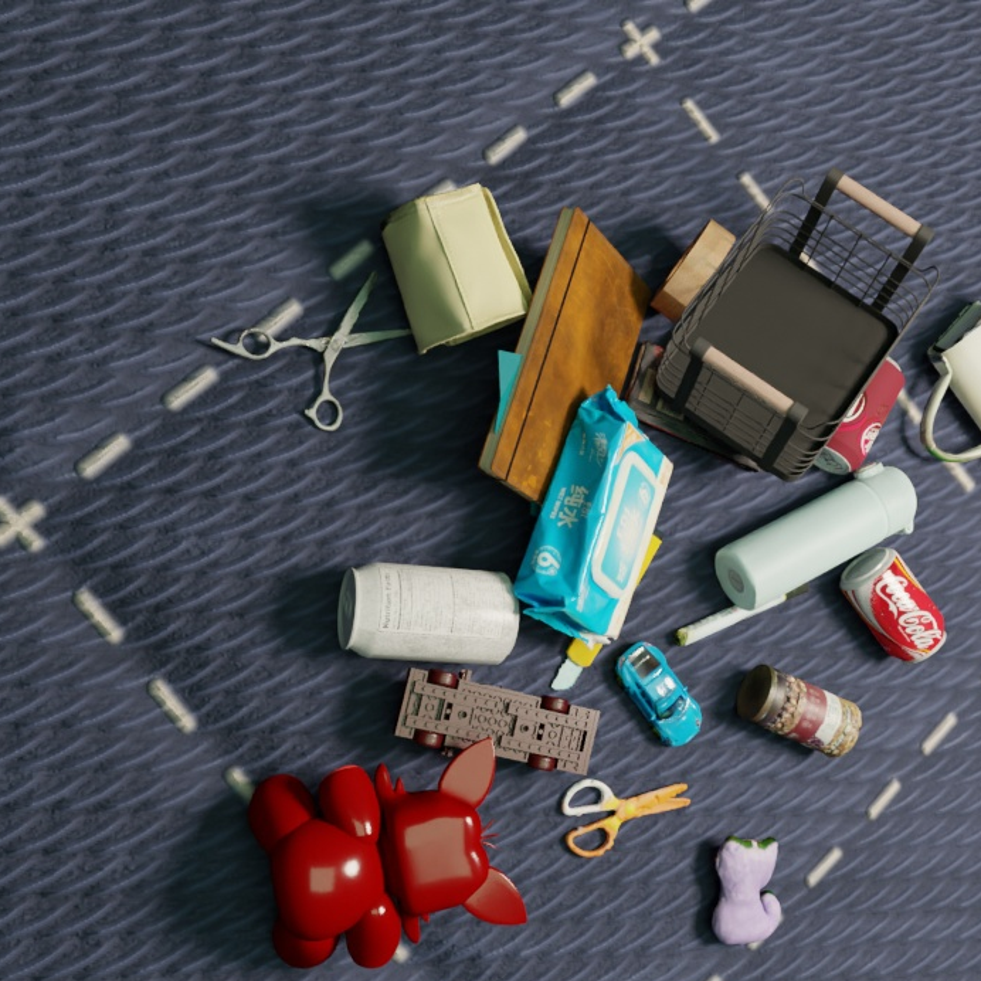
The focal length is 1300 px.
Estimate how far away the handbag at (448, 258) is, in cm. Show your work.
Edges: (431, 194), (478, 335)
True size ≈ 12.4 cm
Size in the image = sqrt((478 - 431)^2 + (335 - 194)^2) = 149 px
Depth = focal length * true size / size in the image = 1300 * 12.4 / 149 = 108.2 cm
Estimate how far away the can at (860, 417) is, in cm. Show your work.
Edges: (900, 367), (827, 473)
True size ≈ 12.3 cm
Size in the image = sqrt((900 - 827)^2 + (473 - 367)^2) = 129 px
Depth = focal length * true size / size in the image = 1300 * 12.3 / 129 = 124.0 cm
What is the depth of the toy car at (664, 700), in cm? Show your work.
Edges: (627, 647), (691, 739)
True size ≈ 10.1 cm
Size in the image = sqrt((691 - 627)^2 + (739 - 647)^2) = 112 px
Depth = focal length * true size / size in the image = 1300 * 10.1 / 112 = 117.2 cm
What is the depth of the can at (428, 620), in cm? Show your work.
Edges: (338, 608), (519, 620)
True size ≈ 15.0 cm
Size in the image = sqrt((519 - 338)^2 + (620 - 608)^2) = 181 px
Depth = focal length * true size / size in the image = 1300 * 15.0 / 181 = 107.7 cm
